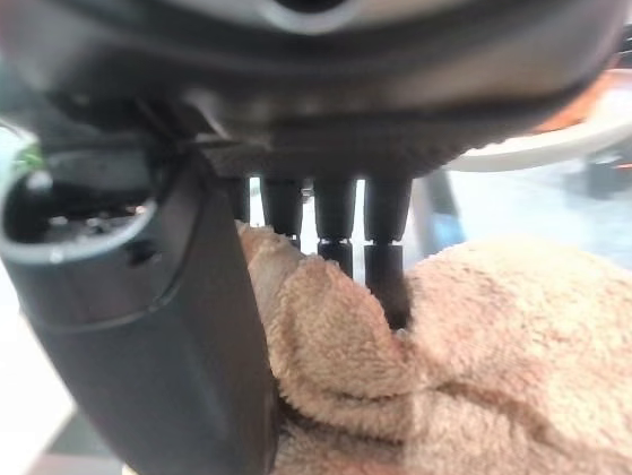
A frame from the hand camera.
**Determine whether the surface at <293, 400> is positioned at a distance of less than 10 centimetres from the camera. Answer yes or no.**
yes

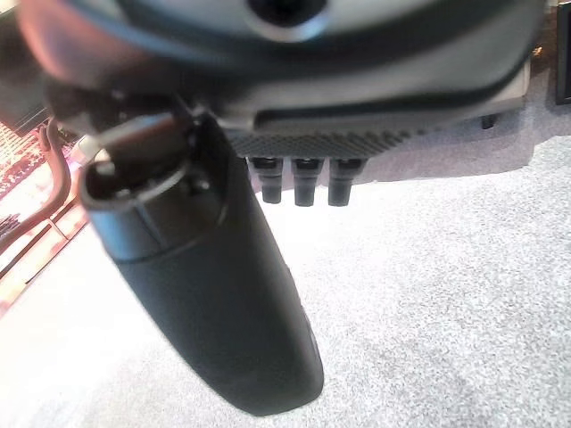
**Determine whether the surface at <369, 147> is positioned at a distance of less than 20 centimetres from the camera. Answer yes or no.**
yes

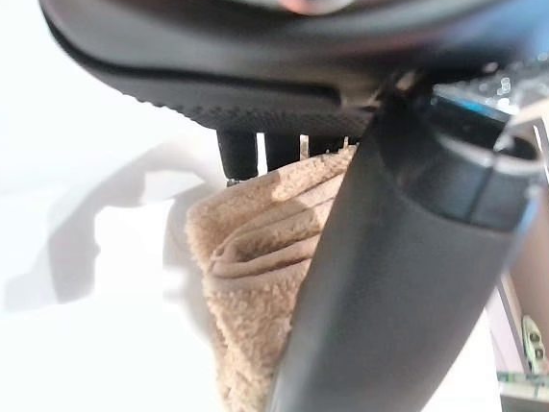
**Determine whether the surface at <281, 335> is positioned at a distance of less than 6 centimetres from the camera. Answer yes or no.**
no

